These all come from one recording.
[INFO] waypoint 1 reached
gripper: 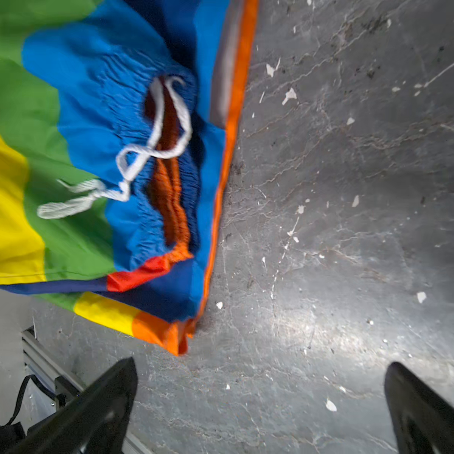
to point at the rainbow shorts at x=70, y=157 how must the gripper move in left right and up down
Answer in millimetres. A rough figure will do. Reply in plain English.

It needs 147 millimeters to the left and 43 millimeters up.

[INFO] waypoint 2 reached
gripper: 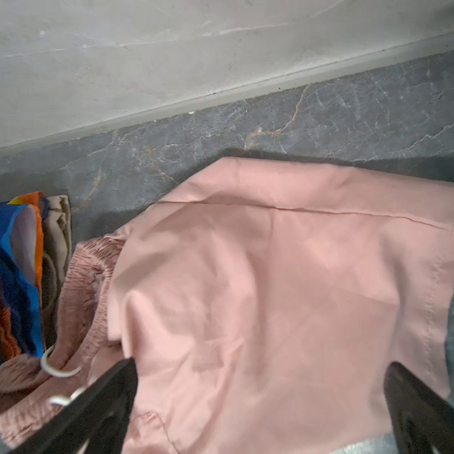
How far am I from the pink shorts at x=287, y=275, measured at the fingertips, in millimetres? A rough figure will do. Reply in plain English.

The fingertips are 196 millimeters from the pink shorts at x=287, y=275.

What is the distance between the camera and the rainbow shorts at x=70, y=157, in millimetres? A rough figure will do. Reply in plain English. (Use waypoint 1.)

Approximately 199 millimeters.

